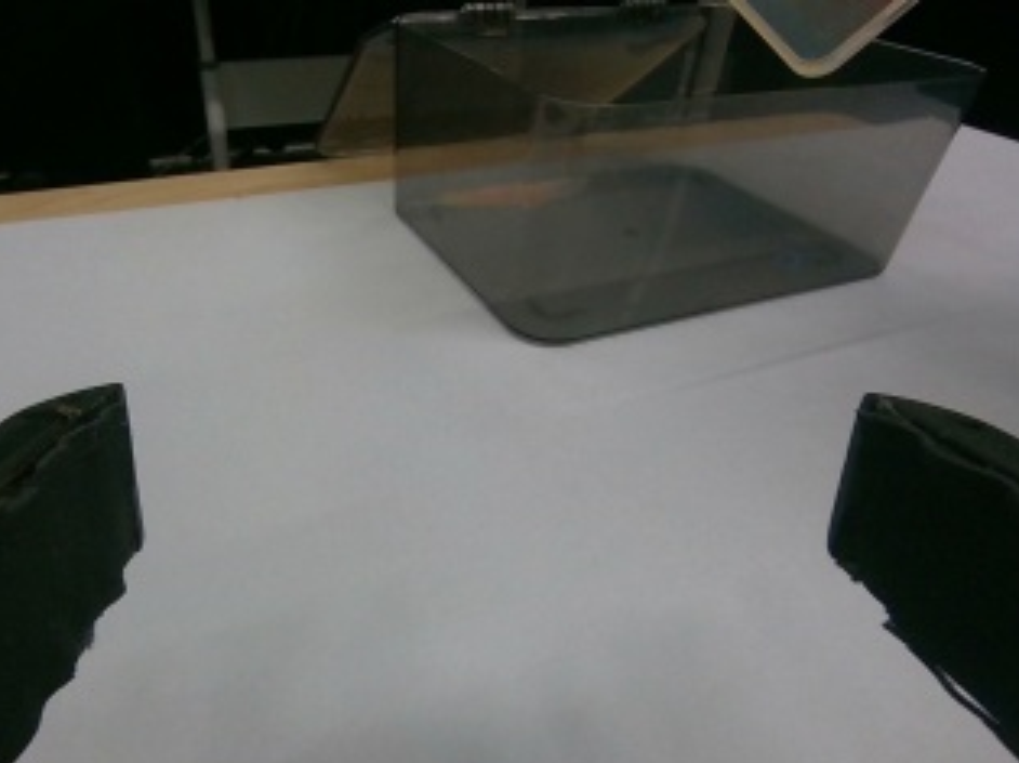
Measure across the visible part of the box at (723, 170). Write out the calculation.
True span ≈ 25.7 cm
Opposite edges: (396, 181), (935, 163)
Apparent span = √((935 − 396)² + (181 − 163)²) = 539 px
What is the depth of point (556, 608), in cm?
19.5
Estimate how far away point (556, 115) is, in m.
0.245
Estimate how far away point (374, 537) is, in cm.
21.3
